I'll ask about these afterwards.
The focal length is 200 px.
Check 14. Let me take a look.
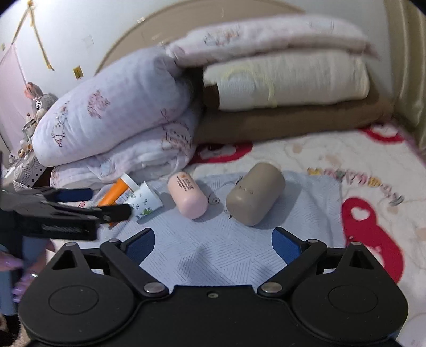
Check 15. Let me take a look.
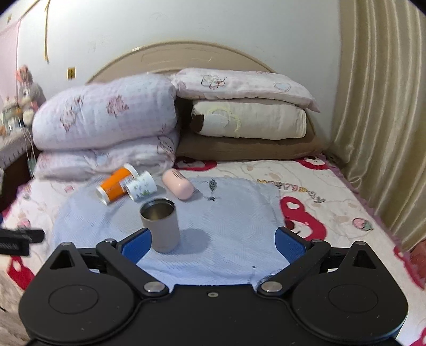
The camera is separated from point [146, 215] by 38 centimetres.
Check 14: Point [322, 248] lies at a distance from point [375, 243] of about 31 centimetres.
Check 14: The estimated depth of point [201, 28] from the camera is 52 centimetres.
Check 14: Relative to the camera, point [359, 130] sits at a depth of 46 centimetres.
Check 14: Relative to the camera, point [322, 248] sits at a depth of 8 centimetres.
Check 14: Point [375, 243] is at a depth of 26 centimetres.
